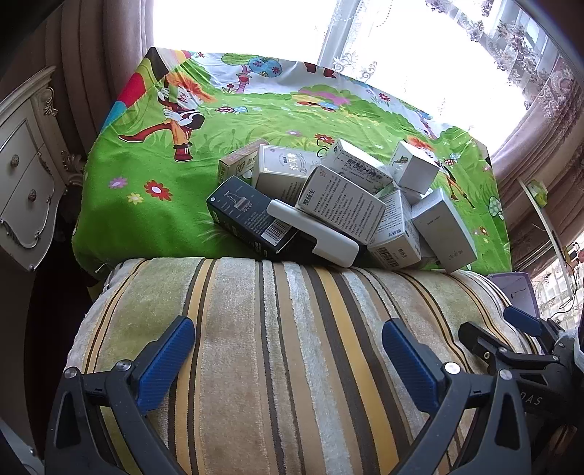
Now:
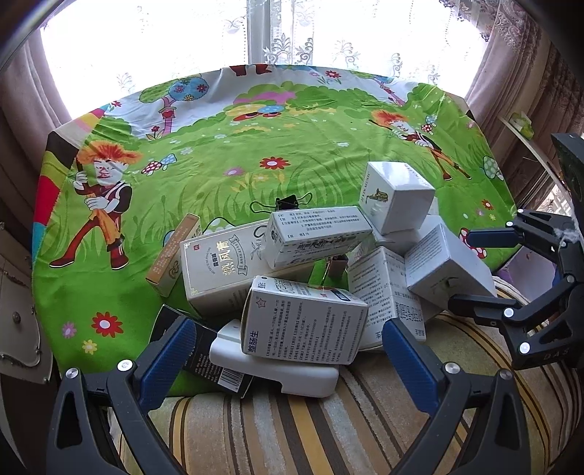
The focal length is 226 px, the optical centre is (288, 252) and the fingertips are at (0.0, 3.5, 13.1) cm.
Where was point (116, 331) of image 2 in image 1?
[165, 198]
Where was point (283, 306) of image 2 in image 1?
[335, 180]
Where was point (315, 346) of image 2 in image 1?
[347, 217]
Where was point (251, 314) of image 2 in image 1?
[315, 178]
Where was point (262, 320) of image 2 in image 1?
[320, 185]
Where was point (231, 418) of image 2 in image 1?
[263, 266]
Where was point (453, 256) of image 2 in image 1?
[445, 201]
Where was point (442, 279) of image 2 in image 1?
[436, 218]
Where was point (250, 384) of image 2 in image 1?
[289, 241]
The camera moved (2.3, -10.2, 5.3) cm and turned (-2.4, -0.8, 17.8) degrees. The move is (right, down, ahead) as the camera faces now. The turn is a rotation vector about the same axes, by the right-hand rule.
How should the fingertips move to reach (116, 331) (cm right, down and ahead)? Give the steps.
In image 1: (165, 198)
Lens distortion: too large to triangulate
Depth ~ 16.4 cm
Right of the camera ~ -16.8 cm
Down from the camera ~ 7.8 cm
From the fingertips = (right, down, depth) - fingertips = (-16.8, 7.8, 16.4) - (0.0, 3.5, 13.1) = (-16.8, 4.3, 3.3) cm
Is that point where the fingertips would close? no
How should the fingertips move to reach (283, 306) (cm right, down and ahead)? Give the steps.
In image 1: (335, 180)
Lens distortion: small
With the camera's turn undone = (335, 180) rotated by (2.4, 0.8, -17.8) degrees = (313, 158)
Shift in y = 158 - 306 = -148 px
Pixels from centre = 158 - 252 = -94 px
Depth = (focal length * move down - pixels from centre * move ahead) / shift = (226 * (-10.2) - (-94) * 5.3) / (-148) = (-2305.2 - (-498.2)) / (-148) = -1807 / (-148) = 12.2 cm
Right of the camera = (x - centre x) * depth / focal length = (283 - 288) * 12.2 / 226 = -0.3 cm
Down from the camera = (y - centre y) * depth / focal length = (306 - 252) * 12.2 / 226 = 2.9 cm
From the fingertips = (right, down, depth) - fingertips = (-0.3, 2.9, 12.2) - (0.0, 3.5, 13.1) = (-0.3, -0.6, -0.9) cm
Is that point where the fingertips would close? yes
